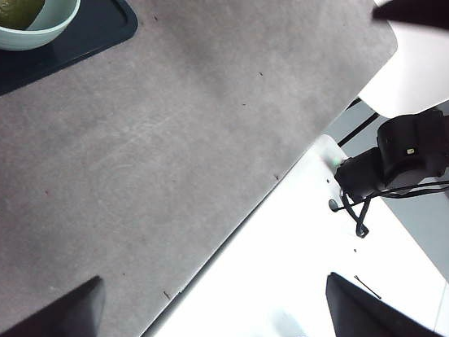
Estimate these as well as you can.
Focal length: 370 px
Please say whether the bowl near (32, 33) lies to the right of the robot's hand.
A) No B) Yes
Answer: A) No
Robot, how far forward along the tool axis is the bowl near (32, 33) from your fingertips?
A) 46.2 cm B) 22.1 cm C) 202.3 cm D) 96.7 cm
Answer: B) 22.1 cm
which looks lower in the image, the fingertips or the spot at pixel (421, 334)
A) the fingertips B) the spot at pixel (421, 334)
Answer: B) the spot at pixel (421, 334)
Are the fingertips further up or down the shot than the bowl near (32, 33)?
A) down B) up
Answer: A) down
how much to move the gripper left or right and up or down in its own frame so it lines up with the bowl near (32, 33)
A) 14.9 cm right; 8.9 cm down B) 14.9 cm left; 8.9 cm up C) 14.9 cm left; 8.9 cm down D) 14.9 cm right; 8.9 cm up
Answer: B) 14.9 cm left; 8.9 cm up
